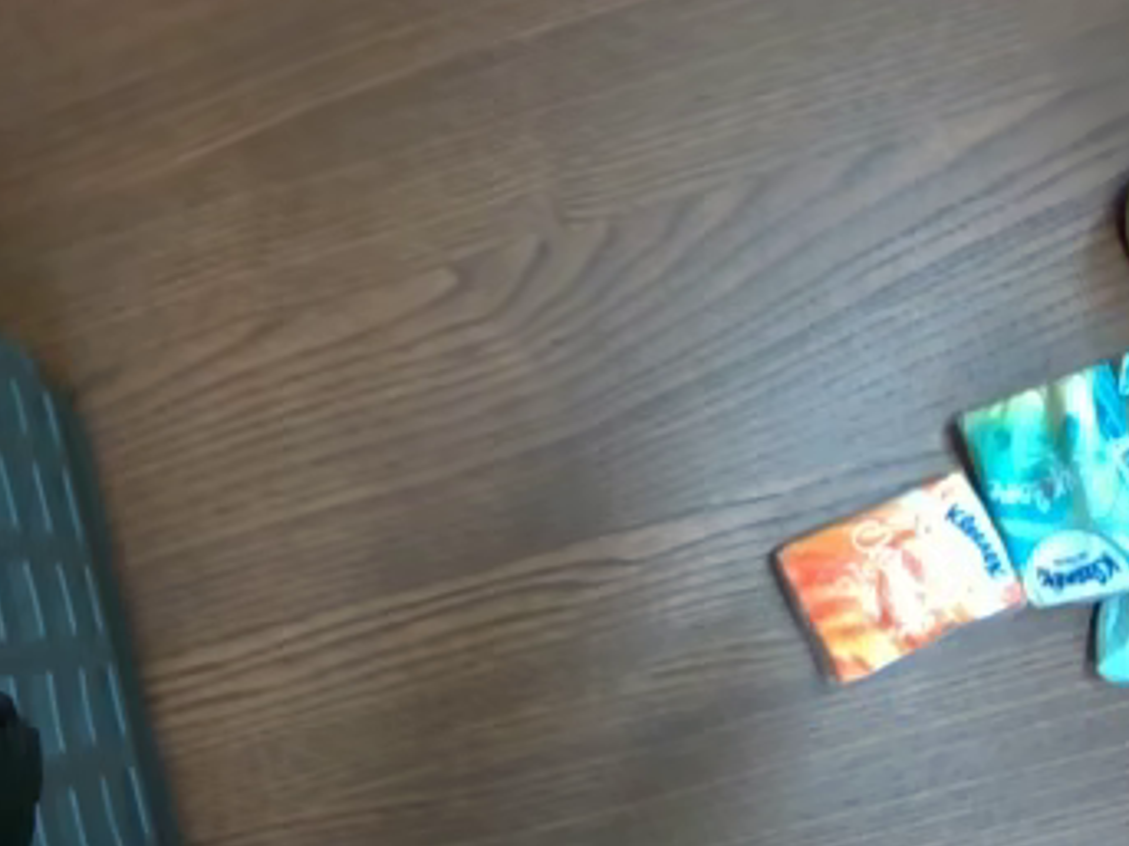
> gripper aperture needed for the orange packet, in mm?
48 millimeters
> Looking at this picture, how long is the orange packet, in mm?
72 millimeters
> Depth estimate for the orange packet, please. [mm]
374 millimeters
